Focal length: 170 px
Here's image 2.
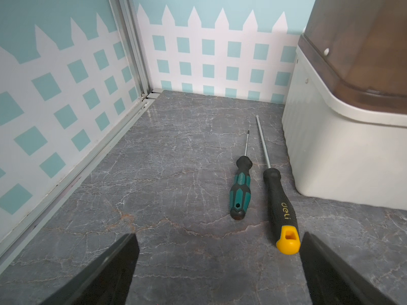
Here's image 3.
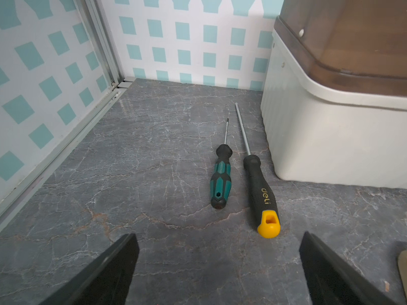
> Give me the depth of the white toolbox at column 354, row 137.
about 16.3 centimeters
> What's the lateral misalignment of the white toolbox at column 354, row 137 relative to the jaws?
13.1 centimeters right
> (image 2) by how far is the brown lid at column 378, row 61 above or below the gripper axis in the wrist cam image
8.5 centimeters up
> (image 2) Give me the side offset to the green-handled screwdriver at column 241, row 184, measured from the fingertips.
2.9 centimeters right
